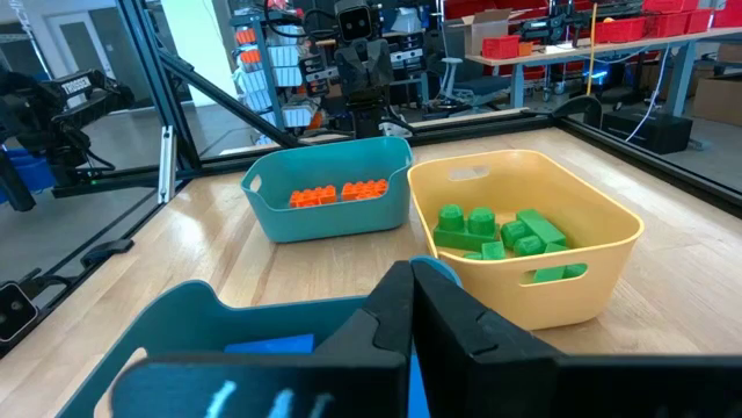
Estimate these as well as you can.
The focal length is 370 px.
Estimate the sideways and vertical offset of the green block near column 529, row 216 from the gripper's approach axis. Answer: right 140 mm / down 77 mm
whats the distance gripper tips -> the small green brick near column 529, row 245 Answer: 258 mm
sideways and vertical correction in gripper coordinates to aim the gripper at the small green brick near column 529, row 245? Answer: right 128 mm / down 91 mm
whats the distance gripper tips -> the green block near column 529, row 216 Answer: 289 mm
